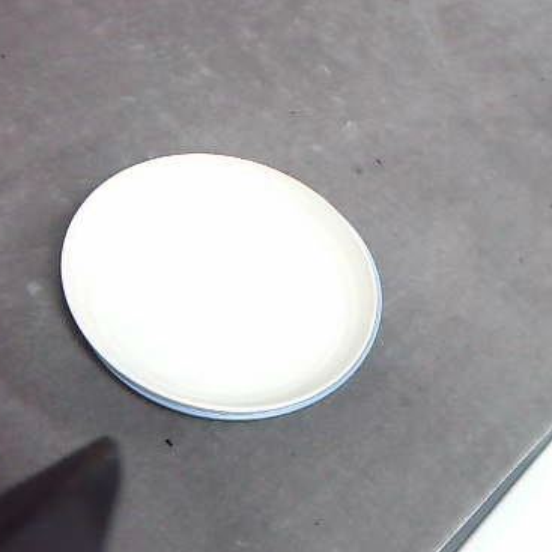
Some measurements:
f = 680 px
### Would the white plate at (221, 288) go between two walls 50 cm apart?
yes

